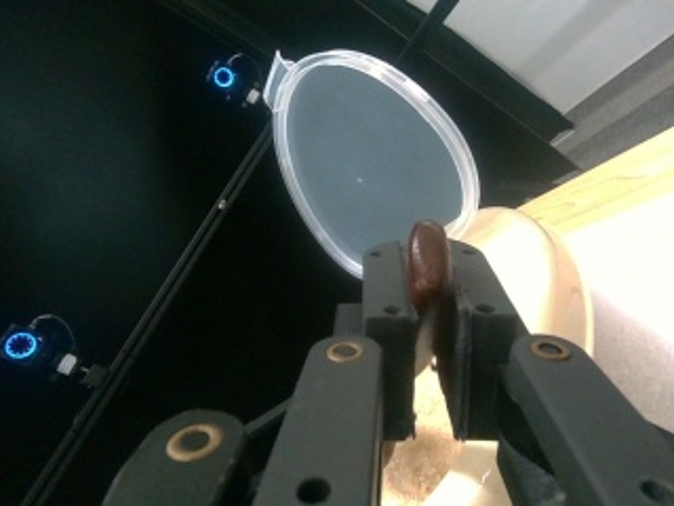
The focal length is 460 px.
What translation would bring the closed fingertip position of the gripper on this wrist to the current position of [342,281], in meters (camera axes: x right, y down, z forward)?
(0.000, 0.078, 1.255)

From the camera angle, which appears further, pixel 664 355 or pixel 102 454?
pixel 102 454

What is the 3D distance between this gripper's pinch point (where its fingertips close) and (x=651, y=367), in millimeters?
139

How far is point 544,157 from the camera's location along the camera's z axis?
1564 mm

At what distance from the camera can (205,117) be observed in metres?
1.349

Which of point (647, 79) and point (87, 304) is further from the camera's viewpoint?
point (647, 79)

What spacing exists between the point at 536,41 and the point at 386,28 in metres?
0.707

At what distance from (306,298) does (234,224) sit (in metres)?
0.285

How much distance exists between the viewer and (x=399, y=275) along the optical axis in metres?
0.093

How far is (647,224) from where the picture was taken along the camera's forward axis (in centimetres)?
33.6

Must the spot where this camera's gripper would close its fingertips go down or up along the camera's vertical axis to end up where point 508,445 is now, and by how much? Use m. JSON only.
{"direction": "down", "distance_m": 0.026}

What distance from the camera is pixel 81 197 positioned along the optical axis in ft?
3.870

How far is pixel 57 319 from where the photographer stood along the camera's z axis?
1.113 m

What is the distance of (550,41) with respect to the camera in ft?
5.396

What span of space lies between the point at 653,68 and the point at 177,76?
1.642 meters

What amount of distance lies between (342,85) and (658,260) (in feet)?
0.845

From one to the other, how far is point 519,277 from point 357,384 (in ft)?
0.455

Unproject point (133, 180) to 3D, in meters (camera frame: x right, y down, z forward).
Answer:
(-0.522, -0.188, 1.235)

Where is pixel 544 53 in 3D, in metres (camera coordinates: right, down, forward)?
(0.804, -0.771, 1.697)

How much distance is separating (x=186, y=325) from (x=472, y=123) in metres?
1.126

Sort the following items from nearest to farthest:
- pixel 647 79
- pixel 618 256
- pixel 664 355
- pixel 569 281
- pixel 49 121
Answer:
pixel 569 281, pixel 664 355, pixel 618 256, pixel 49 121, pixel 647 79

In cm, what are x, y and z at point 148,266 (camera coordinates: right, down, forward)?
(-47.2, 3.5, 120.2)

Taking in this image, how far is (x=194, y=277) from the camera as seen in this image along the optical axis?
1.225 meters

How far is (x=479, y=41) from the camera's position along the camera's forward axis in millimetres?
1733

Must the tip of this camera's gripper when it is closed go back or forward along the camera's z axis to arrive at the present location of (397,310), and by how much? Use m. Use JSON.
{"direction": "back", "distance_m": 0.029}

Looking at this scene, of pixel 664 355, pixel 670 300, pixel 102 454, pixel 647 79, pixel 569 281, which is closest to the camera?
pixel 569 281
